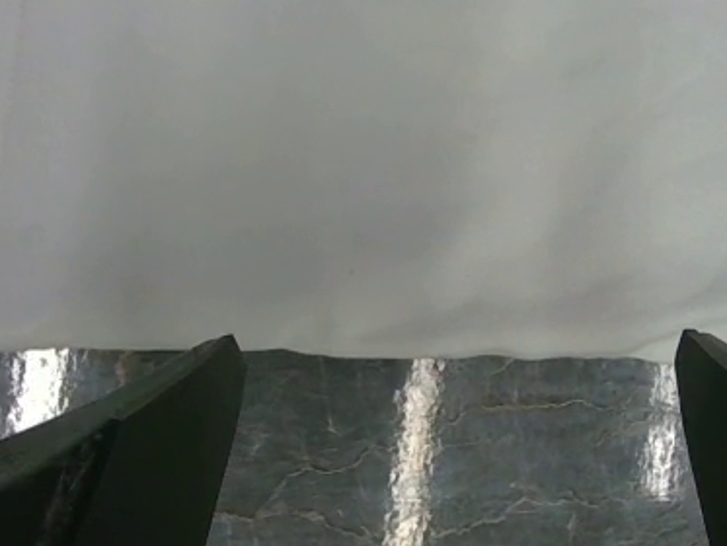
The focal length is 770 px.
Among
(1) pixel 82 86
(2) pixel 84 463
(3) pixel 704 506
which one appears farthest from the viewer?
(1) pixel 82 86

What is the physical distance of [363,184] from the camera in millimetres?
217

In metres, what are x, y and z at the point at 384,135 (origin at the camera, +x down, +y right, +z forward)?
(-0.039, 0.006, 0.217)

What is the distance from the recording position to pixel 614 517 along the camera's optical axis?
0.795ft

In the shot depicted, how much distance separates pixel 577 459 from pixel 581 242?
0.069 m

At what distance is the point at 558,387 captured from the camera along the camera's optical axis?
23.5 centimetres

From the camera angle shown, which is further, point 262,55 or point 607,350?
point 607,350

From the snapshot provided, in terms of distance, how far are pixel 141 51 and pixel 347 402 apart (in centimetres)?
10.9

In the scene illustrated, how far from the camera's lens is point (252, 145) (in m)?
0.210

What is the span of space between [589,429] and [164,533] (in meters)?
0.159

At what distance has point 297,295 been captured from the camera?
216mm

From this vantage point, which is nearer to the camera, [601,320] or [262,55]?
[262,55]

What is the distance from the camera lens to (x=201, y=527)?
0.133 meters

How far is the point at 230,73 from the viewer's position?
0.681ft

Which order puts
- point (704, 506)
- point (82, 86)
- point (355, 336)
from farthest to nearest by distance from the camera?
1. point (355, 336)
2. point (82, 86)
3. point (704, 506)

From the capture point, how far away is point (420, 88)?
21.8 cm

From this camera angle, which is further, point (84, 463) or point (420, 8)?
point (420, 8)

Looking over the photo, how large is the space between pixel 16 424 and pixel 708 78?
0.226 meters

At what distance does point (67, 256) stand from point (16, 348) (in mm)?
26

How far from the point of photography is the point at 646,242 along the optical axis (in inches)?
9.25

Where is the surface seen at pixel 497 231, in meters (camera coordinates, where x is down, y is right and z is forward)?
(-0.013, 0.040, 0.226)

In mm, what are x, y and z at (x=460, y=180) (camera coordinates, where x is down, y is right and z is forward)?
(-27, 29, 223)

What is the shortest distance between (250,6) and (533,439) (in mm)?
150
